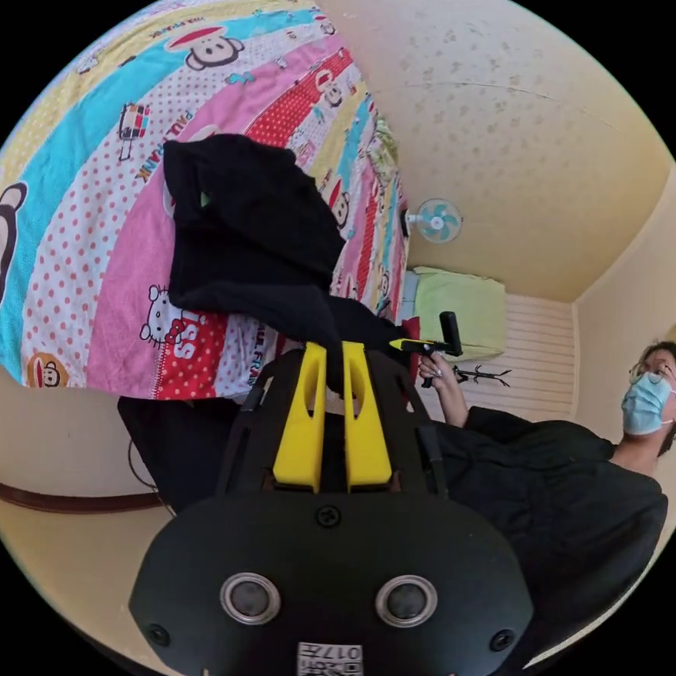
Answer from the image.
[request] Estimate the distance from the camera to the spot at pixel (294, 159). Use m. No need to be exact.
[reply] 0.4
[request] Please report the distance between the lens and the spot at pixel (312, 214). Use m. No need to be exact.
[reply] 0.5
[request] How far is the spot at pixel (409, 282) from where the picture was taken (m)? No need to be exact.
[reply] 2.7
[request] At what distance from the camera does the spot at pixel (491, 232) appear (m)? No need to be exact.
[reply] 1.7
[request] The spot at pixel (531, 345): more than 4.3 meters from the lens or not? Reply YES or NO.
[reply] NO.
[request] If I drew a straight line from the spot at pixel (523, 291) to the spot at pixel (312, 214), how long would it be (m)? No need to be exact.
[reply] 3.3
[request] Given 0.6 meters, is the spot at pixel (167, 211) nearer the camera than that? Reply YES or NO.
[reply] YES.
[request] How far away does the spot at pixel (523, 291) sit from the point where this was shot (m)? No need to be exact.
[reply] 2.4
